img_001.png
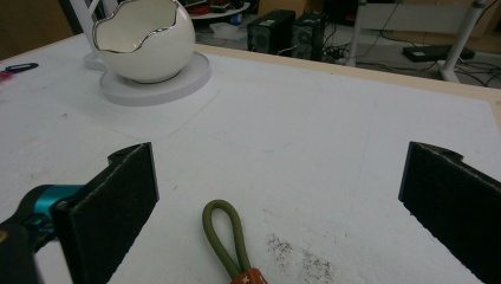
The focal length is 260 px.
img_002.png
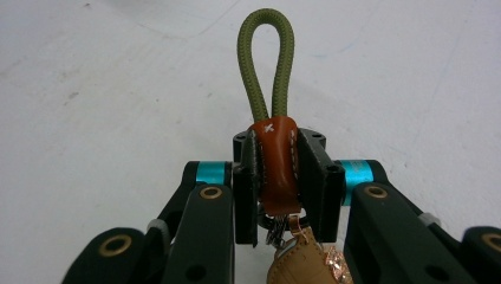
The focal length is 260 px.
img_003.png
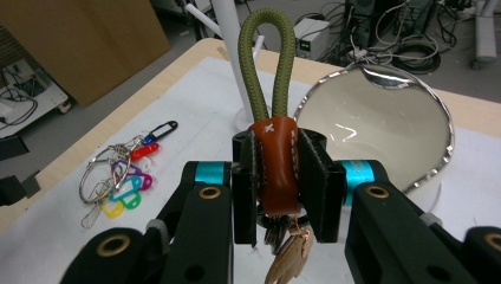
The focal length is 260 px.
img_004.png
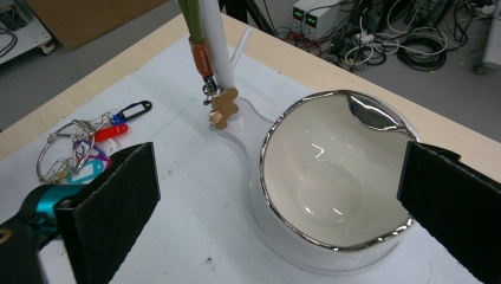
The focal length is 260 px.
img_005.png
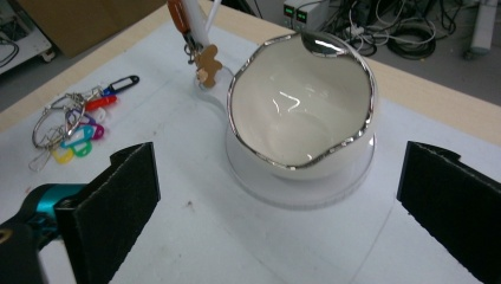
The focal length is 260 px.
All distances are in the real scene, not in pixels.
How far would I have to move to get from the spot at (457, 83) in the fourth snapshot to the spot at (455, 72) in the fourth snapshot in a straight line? Approximately 6.6 centimetres.
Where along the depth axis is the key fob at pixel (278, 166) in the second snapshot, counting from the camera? Approximately 9.6 centimetres.
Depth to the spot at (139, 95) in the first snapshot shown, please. Approximately 34.4 centimetres.
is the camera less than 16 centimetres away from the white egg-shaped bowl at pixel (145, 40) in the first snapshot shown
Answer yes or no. No.
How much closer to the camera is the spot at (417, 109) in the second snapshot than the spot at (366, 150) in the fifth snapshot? 8.7 centimetres.
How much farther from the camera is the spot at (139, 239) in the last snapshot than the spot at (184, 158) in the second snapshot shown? 7.6 centimetres.
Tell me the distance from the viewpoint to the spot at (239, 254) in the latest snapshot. Approximately 24.2 centimetres.
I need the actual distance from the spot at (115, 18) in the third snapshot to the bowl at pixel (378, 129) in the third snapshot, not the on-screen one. Approximately 180.8 centimetres.
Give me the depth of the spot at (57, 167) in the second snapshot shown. Approximately 19.4 centimetres.
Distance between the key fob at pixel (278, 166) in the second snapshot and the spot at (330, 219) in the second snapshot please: Approximately 2.7 centimetres.
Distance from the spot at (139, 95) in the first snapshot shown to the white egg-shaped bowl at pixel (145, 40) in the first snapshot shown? Approximately 7.3 centimetres.
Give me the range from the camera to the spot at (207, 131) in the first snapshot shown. Approximately 29.8 centimetres.
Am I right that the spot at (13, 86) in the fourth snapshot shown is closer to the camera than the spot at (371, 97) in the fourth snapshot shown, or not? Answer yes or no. No.
